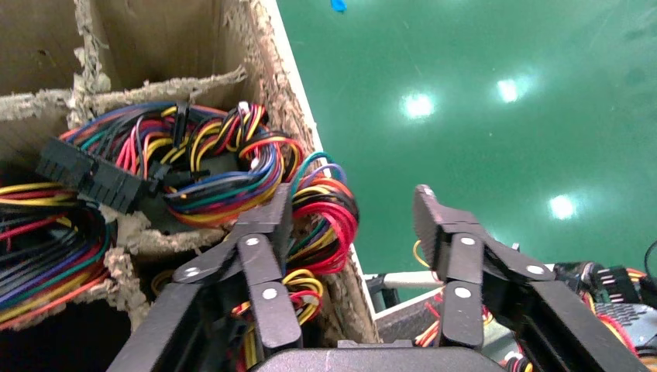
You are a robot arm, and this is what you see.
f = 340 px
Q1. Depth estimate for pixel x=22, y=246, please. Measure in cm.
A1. 16

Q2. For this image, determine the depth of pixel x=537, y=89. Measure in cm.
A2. 184

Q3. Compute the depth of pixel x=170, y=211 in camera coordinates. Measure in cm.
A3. 19

